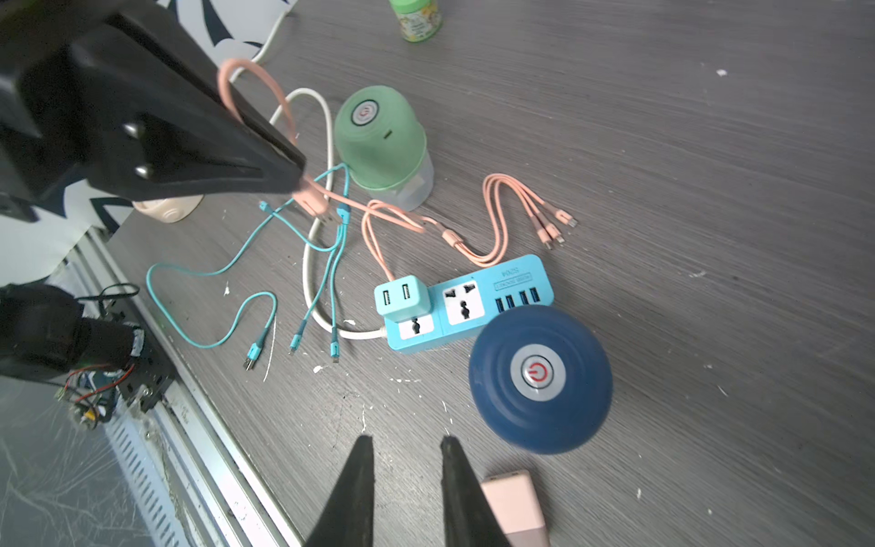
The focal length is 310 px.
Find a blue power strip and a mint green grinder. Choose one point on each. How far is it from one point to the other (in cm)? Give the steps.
Blue power strip: at (469, 299), depth ≈ 28.5 cm
Mint green grinder: at (378, 128), depth ≈ 27.8 cm
Offset in the image plane ≈ 16.7 cm
Depth offset = 28.5 - 27.8 = 0.7 cm
Distance = sqrt(offset in the image plane^2 + depth offset^2) = sqrt(16.7^2 + 0.7^2) = 16.7 cm
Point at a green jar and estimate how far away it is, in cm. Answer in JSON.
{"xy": [420, 19], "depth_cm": 43.3}
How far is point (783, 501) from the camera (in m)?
0.206
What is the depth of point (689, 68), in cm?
32.3
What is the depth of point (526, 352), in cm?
17.8
